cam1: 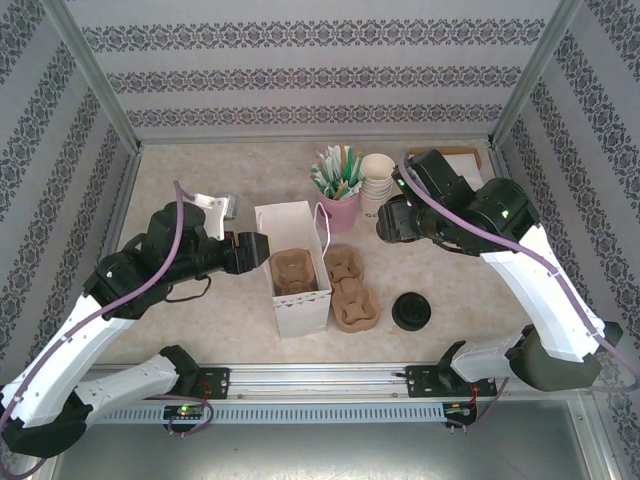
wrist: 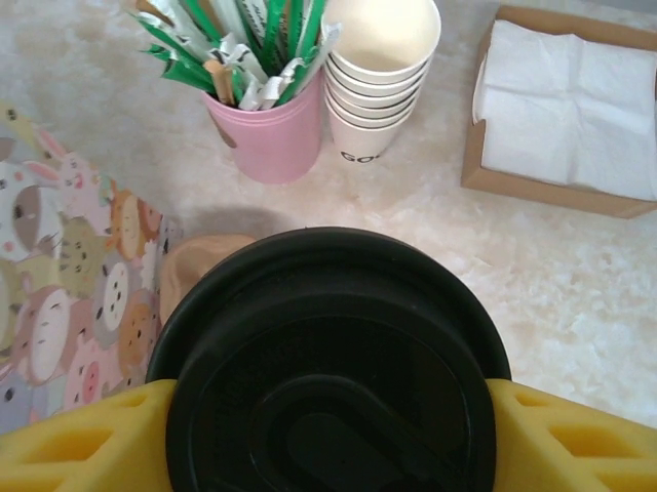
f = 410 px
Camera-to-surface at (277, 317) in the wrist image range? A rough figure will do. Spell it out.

Seventy-six millimetres.

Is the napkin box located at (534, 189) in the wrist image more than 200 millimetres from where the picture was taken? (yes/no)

Yes.

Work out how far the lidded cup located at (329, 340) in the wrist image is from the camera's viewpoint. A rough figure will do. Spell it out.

Eighty-one millimetres.

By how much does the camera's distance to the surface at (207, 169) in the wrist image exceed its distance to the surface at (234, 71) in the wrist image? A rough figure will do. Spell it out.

Two hundred sixteen millimetres.

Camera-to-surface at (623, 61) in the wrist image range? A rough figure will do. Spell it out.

Four hundred sixty-nine millimetres.

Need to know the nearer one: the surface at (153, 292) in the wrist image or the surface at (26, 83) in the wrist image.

The surface at (153, 292) in the wrist image.

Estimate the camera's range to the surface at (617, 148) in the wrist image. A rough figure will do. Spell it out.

Four hundred forty-one millimetres.

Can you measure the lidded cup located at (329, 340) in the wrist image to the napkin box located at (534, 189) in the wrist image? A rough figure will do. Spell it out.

Four hundred thirty-five millimetres.

